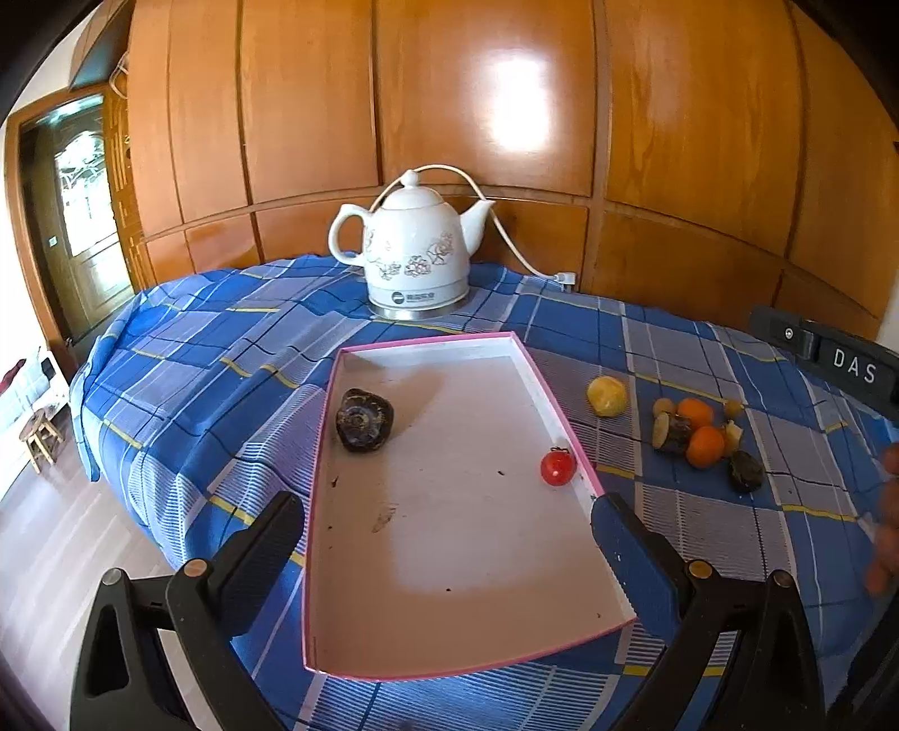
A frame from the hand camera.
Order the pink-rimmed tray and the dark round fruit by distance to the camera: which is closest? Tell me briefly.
The nearer one is the pink-rimmed tray.

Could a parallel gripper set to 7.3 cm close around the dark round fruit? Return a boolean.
True

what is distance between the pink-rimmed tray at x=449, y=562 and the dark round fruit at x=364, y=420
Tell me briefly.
I'd say 12.7 cm.

